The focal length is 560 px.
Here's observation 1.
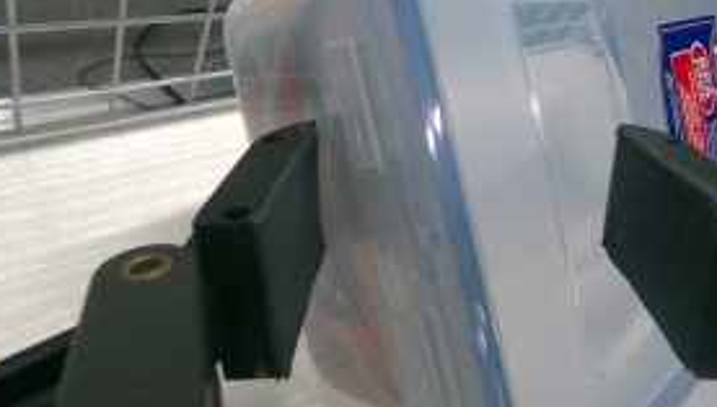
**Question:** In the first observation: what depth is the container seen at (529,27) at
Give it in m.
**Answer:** 0.112 meters.

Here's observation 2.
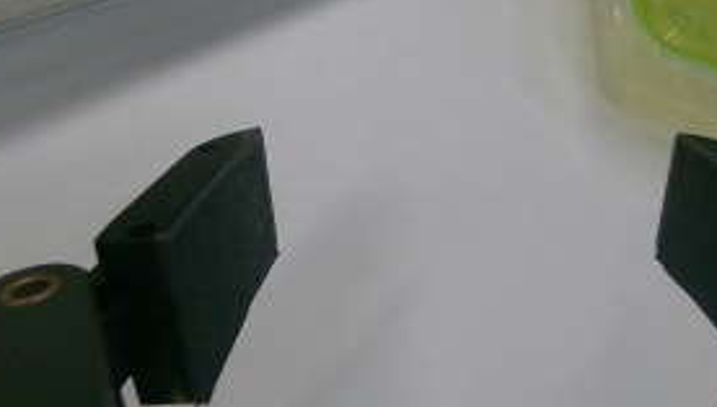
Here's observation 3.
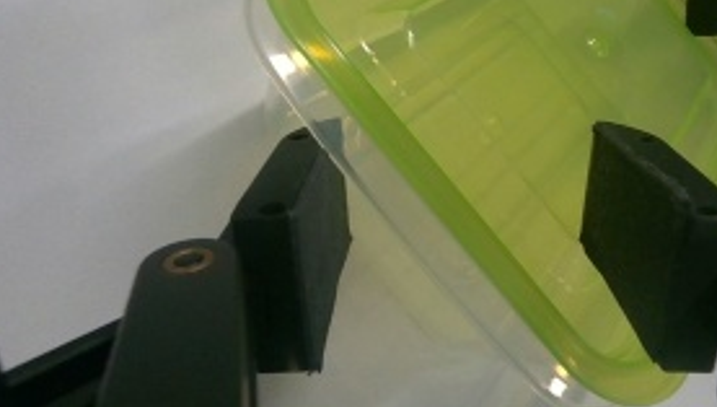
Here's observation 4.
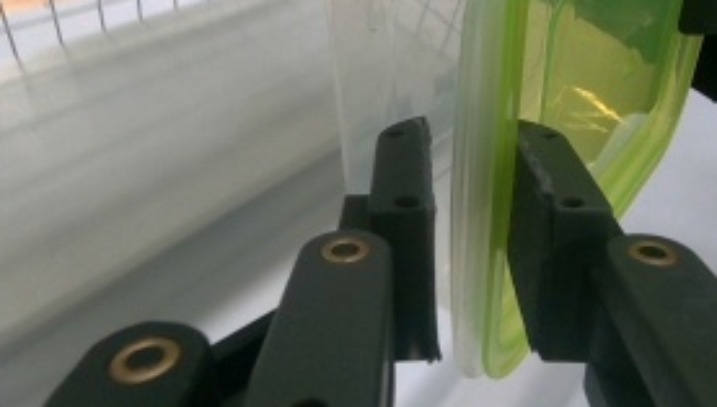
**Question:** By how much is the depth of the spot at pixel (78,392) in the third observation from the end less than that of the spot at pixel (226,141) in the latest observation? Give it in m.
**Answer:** 0.272 meters.

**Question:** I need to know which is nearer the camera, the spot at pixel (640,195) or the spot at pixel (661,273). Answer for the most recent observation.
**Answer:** The spot at pixel (661,273).

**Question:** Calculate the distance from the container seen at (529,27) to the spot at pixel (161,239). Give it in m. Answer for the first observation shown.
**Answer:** 0.116 meters.

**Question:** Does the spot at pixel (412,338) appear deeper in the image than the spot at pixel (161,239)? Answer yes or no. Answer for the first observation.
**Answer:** No.

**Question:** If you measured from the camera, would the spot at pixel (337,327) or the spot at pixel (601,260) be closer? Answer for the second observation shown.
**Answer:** The spot at pixel (337,327).

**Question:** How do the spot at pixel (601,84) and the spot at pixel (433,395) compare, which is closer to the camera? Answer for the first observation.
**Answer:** The spot at pixel (433,395).

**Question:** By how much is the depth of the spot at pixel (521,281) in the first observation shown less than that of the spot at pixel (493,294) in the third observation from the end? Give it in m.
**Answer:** 0.096 meters.

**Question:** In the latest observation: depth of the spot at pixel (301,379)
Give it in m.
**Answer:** 0.057 meters.

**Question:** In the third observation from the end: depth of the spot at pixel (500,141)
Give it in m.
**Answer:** 0.248 meters.

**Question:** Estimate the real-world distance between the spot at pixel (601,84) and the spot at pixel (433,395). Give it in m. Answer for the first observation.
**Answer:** 0.088 meters.

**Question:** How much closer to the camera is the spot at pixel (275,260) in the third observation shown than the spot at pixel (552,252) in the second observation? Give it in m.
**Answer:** 0.140 meters.

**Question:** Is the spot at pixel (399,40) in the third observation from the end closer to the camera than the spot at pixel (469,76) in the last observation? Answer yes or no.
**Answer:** No.

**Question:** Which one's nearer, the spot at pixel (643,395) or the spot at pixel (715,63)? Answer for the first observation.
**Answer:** The spot at pixel (643,395).

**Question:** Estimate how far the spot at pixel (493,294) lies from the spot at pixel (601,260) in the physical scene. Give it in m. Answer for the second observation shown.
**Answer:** 0.056 meters.

